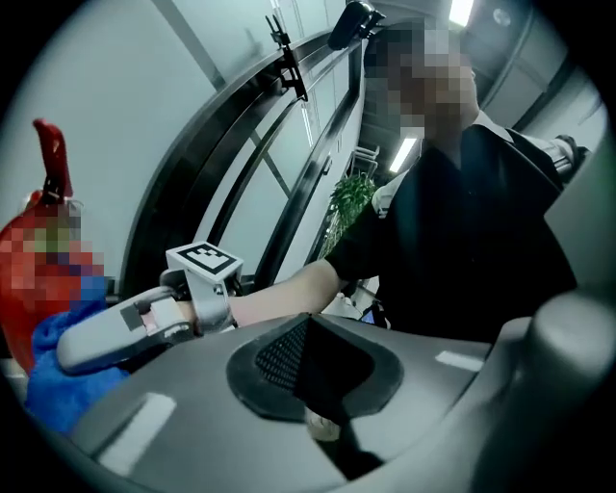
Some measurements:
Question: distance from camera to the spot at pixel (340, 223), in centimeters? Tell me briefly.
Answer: The range from the camera to the spot at pixel (340, 223) is 190.7 centimeters.

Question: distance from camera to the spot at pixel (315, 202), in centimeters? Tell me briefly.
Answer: The range from the camera to the spot at pixel (315, 202) is 152.8 centimeters.

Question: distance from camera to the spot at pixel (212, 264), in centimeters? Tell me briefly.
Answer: The range from the camera to the spot at pixel (212, 264) is 13.2 centimeters.

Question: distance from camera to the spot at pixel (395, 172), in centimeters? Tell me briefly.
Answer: The range from the camera to the spot at pixel (395, 172) is 308.5 centimeters.

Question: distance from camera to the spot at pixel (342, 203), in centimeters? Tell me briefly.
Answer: The range from the camera to the spot at pixel (342, 203) is 172.5 centimeters.

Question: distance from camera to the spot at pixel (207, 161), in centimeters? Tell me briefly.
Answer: The range from the camera to the spot at pixel (207, 161) is 37.1 centimeters.

